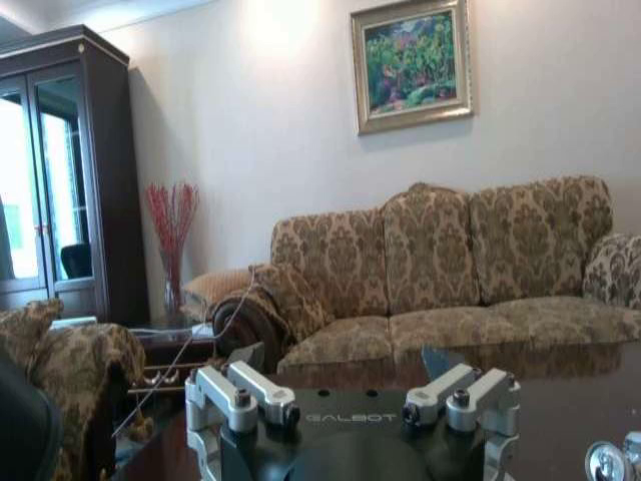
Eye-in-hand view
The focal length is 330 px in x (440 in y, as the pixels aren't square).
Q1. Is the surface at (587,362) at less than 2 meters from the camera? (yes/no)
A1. Yes.

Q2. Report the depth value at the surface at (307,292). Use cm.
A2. 180.1

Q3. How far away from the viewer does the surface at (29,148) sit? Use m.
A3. 2.285

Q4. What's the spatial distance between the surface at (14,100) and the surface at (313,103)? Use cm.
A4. 215.6

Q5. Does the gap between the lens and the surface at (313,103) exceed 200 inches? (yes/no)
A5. No.

